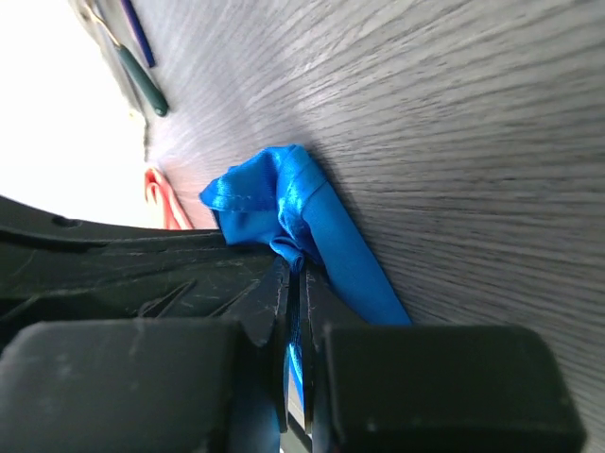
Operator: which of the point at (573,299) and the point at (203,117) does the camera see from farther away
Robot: the point at (203,117)
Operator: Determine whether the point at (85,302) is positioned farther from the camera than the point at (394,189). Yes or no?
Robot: yes
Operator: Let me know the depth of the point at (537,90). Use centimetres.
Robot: 6.1 centimetres from the camera.
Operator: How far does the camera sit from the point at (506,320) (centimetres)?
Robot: About 8.5 centimetres from the camera.
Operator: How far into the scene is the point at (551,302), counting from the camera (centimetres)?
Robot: Close to 7.3 centimetres.
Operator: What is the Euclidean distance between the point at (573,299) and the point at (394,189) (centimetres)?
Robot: About 4.8 centimetres.
